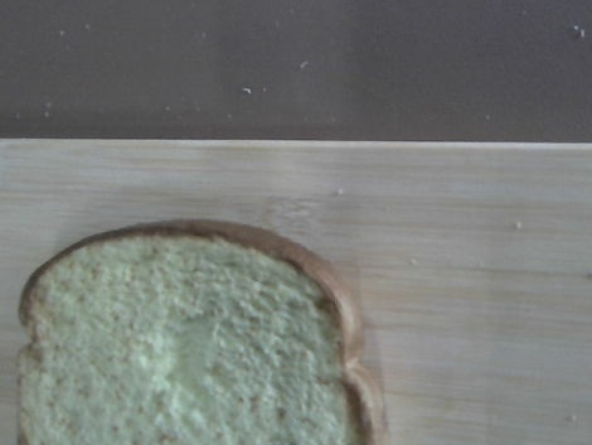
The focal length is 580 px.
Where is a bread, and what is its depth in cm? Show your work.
Position in the image: (195, 340)
Endpoints: (30, 343), (360, 343)
Apparent span = 360 - 30 = 330 px
Physical span ≈ 10.2 cm
Distance from the camera = focal length × physical span / apparent span = 580 × 10.2 / 330 = 17.9 cm
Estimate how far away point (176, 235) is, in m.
0.169
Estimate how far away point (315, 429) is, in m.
0.166
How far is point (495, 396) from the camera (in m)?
0.167
